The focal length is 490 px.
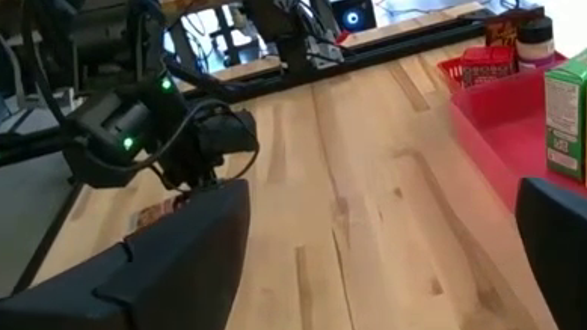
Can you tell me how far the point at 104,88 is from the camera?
0.46 meters

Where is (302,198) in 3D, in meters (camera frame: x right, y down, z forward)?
(0.013, 0.040, 0.614)

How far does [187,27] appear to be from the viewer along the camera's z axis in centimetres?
191.1

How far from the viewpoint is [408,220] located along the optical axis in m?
0.53

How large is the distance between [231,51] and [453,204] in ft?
8.78

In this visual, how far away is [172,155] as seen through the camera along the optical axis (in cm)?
52.4

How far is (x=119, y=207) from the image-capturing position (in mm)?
714

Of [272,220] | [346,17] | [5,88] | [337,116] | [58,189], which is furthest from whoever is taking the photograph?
[5,88]

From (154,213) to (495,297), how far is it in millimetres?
385

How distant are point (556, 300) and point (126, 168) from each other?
0.40 m

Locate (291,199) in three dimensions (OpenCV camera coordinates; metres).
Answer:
(0.000, 0.042, 0.618)

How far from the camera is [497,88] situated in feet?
1.92

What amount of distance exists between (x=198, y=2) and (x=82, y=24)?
141.5cm

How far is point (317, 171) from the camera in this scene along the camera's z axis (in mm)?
654

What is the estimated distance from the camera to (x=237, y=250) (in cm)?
10.1

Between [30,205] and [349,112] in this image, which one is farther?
[30,205]

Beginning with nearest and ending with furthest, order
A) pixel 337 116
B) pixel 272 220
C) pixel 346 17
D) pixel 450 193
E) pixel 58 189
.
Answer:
pixel 450 193 → pixel 272 220 → pixel 337 116 → pixel 346 17 → pixel 58 189

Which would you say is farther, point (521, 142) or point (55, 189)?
point (55, 189)

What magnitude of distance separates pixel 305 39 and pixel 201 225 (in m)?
0.80

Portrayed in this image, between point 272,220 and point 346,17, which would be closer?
point 272,220

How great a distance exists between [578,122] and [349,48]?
0.53 meters

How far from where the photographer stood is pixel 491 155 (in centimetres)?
48.8

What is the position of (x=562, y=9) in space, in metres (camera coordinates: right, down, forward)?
(1.629, -0.938, 2.743)
